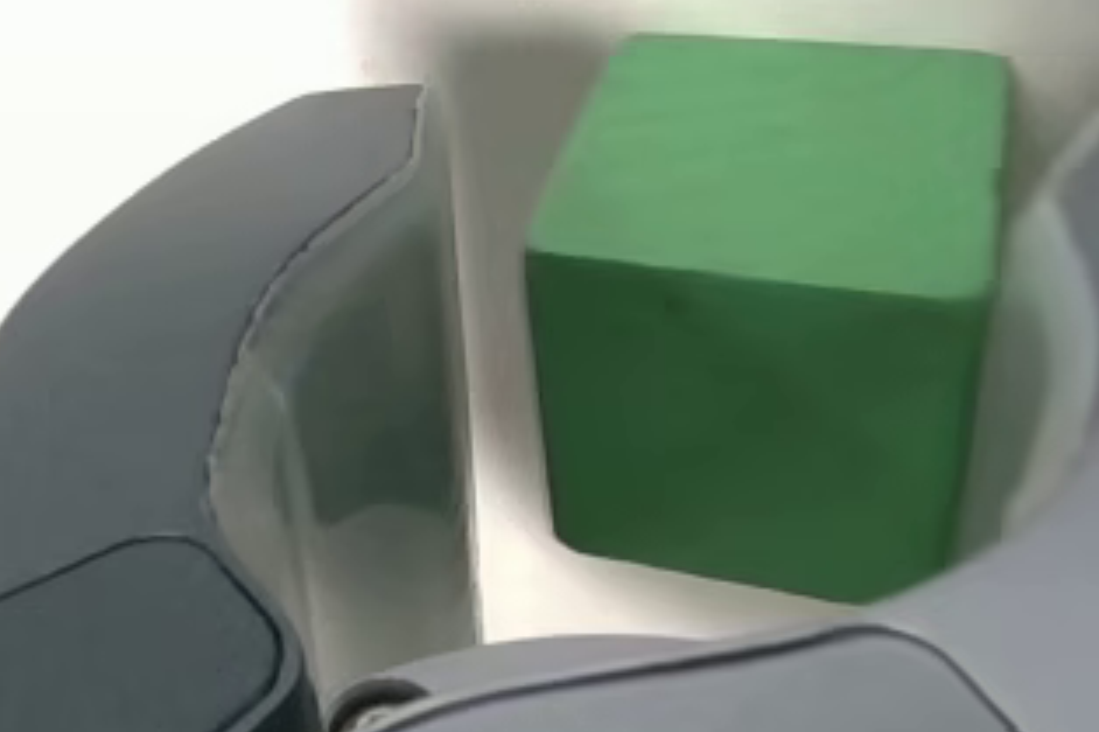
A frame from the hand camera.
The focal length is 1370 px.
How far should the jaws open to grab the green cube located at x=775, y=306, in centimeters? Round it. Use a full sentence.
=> For the green cube located at x=775, y=306, the width is 4 centimeters.
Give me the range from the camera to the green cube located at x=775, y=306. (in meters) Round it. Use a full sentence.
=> In this image, the depth of the green cube located at x=775, y=306 is roughly 0.11 meters.
